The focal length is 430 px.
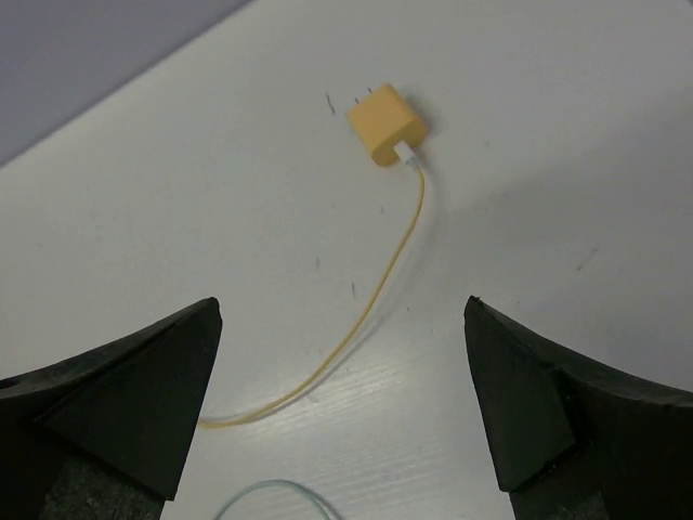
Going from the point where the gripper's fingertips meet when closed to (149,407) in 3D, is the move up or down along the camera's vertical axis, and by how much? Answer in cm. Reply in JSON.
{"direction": "down", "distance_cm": 1.7}

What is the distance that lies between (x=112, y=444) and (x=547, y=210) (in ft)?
0.845

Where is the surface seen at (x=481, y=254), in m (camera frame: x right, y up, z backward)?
(0.082, 0.002, -0.275)

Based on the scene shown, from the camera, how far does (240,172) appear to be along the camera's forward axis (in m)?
0.373

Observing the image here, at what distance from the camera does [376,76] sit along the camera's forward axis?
0.343 m

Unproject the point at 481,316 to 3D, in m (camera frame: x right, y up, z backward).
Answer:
(0.038, -0.018, -0.129)

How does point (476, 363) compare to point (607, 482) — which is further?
point (476, 363)

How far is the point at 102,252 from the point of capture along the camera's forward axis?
417mm

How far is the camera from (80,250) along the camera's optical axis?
1.415 feet

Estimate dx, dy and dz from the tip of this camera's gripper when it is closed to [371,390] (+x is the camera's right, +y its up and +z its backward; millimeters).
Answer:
(16, -69, -131)

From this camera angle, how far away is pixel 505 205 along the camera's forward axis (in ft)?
0.910

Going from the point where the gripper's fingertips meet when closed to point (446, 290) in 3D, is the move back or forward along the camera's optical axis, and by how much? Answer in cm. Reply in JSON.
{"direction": "forward", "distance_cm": 12.9}

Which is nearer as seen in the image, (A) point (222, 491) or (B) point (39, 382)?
(B) point (39, 382)

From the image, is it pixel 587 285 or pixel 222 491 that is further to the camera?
pixel 222 491

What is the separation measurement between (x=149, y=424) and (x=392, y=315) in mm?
202

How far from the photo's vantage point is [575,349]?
24.1 centimetres

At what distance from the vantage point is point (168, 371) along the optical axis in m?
0.109

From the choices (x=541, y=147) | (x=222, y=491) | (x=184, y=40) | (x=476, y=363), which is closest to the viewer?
(x=476, y=363)

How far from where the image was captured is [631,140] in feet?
0.844

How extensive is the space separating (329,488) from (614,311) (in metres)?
0.205

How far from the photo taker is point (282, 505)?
284mm

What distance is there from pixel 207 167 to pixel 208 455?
0.801ft

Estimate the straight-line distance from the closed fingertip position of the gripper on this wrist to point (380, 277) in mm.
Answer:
151

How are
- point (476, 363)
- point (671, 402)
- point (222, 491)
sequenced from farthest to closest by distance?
point (222, 491) → point (476, 363) → point (671, 402)

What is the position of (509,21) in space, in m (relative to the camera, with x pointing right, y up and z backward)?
(0.114, 0.174, -0.310)

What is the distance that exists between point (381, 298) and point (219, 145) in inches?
8.58

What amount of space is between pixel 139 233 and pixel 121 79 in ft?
0.636
